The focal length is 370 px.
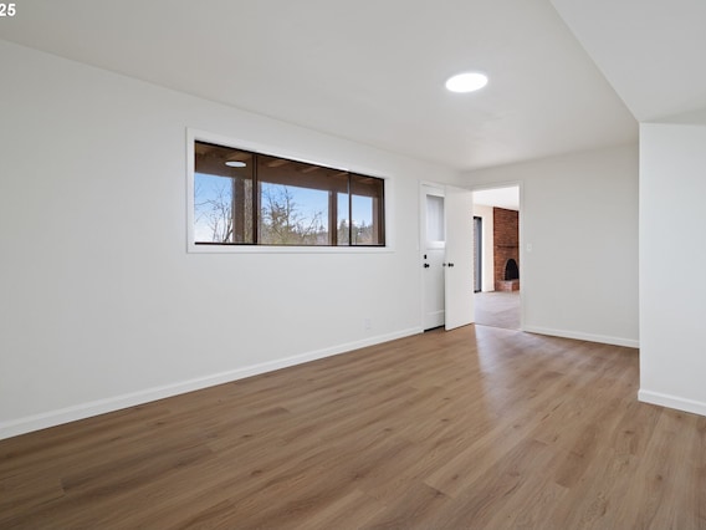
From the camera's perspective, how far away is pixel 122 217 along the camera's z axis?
2722 millimetres

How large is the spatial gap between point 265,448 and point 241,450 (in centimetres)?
13

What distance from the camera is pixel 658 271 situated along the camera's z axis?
8.80ft

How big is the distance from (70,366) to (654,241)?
165 inches

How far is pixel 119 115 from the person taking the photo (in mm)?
2708

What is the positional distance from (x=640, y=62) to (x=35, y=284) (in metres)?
3.78

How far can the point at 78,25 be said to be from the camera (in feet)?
6.98

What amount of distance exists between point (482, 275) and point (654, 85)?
874 centimetres

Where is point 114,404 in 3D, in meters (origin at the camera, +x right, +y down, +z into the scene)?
(-1.71, 1.01, 2.68)

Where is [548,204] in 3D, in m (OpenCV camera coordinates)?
(2.68, -0.82, 5.04)

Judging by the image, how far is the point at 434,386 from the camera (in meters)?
3.11

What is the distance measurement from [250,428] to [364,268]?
239cm

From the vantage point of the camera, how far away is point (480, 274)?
10.6 m

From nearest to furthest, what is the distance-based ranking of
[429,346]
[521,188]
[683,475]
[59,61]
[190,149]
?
[683,475], [59,61], [190,149], [429,346], [521,188]

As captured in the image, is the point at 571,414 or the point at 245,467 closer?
the point at 245,467

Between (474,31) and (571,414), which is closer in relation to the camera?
(474,31)

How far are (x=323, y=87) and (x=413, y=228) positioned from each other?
2550 millimetres

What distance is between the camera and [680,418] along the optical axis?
8.09 feet

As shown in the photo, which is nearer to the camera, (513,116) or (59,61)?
(59,61)

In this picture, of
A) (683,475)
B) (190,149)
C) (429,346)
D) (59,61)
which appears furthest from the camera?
(429,346)

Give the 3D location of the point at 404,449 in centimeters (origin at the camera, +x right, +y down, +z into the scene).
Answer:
(30, 105, 211)

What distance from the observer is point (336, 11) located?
6.47 feet

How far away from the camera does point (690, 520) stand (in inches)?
60.2
